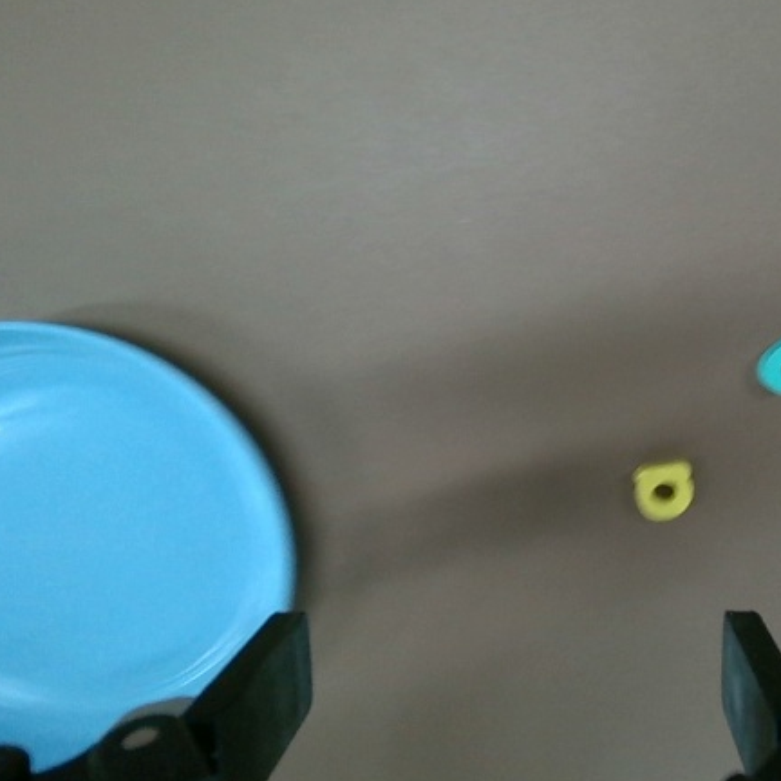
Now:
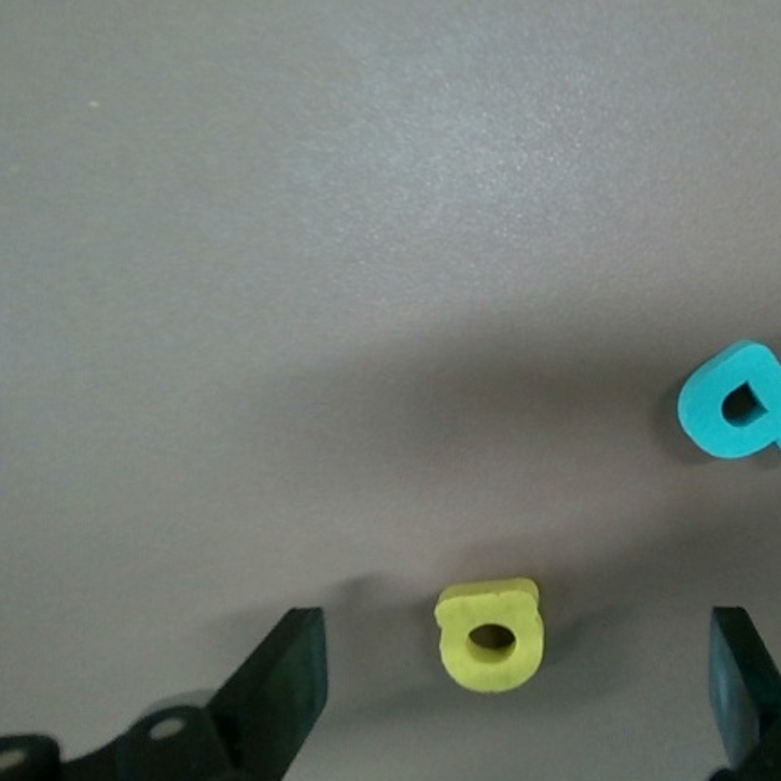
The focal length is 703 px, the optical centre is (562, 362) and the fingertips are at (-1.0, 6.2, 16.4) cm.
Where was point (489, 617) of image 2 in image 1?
[663, 480]
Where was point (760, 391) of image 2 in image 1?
out of view
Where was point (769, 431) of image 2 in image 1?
out of view
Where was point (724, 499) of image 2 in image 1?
out of view
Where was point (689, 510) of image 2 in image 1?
[765, 423]
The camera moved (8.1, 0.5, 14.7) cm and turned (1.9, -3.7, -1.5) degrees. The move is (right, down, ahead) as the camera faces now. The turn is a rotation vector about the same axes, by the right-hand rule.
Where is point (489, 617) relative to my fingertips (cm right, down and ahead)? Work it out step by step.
Match in image 1: (663, 480)
Lens distortion: small
Without the rotation = (663, 480) rotated by (-1.9, 3.7, 1.5) degrees = (707, 509)
Disparity in x = 707 − 489 = 218 px
Pixels from centre = 707 − 562 = 145 px
Depth = (focal length × move right − pixels from centre × move ahead) ÷ disparity = (703 × 8.1 − 145 × 14.7) ÷ 218 = (5694.3 − 2131.5) ÷ 218 = 3562.8 ÷ 218 = 16.3 cm
Right of the camera = (x − centre x) × depth ÷ focal length = (489 − 562) × 16.3 ÷ 703 = -1.7 cm
Down from the camera = (y − centre y) × depth ÷ focal length = (617 − 362) × 16.3 ÷ 703 = 5.9 cm
From the fingertips = (right, down, depth) − fingertips = (-1.7, 5.9, 16.3) − (-1.0, 6.2, 16.4) = (-0.7, -0.3, -0.1) cm
Between the fingers? yes
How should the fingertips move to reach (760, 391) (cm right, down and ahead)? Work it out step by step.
Match in image 1: out of view, so can't triangulate
Depth ≈ 15.5 cm
Right of the camera = (x − centre x) × depth ÷ focal length = (760 − 562) × 15.5 ÷ 703 = 4.4 cm
Down from the camera = (y − centre y) × depth ÷ focal length = (391 − 362) × 15.5 ÷ 703 = 0.6 cm
From the fingertips = (right, down, depth) − fingertips = (4.4, 0.6, 15.5) − (-1.0, 6.2, 16.4) = (5.4, -5.6, -0.9) cm
Between the fingers? no
